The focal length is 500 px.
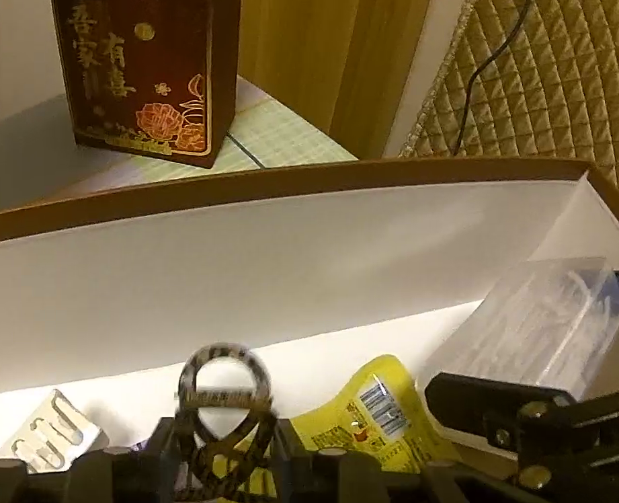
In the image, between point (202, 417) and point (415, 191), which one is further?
point (415, 191)

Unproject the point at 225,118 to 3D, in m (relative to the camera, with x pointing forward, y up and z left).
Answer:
(0.344, 0.095, 0.057)

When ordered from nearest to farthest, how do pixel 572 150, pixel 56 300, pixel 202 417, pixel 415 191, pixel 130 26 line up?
1. pixel 202 417
2. pixel 56 300
3. pixel 415 191
4. pixel 130 26
5. pixel 572 150

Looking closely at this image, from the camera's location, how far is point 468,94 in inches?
27.24

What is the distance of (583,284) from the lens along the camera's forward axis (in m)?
0.183

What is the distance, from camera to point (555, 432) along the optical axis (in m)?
0.107

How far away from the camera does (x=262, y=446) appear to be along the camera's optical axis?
0.136 m

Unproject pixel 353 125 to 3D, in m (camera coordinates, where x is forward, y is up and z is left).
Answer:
(0.814, 0.209, -0.076)

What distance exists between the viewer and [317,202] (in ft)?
0.608

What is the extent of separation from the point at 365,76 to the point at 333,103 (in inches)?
3.00

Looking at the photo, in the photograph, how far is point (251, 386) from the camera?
17.0 cm

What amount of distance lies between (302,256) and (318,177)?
4.1cm

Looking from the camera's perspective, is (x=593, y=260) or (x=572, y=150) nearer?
(x=593, y=260)

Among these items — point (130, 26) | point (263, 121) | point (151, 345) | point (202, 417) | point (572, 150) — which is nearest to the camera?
point (202, 417)

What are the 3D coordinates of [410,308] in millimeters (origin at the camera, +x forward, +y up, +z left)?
(281, -32, -58)

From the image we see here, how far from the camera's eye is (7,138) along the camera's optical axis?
0.330m

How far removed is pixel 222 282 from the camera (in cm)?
20.1

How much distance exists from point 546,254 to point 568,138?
1.463ft

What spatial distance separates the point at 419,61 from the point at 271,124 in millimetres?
531

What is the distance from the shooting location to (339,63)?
668 mm

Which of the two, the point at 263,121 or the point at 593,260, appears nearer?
the point at 593,260

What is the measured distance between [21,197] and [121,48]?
0.123 m

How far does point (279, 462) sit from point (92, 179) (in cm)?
26.6
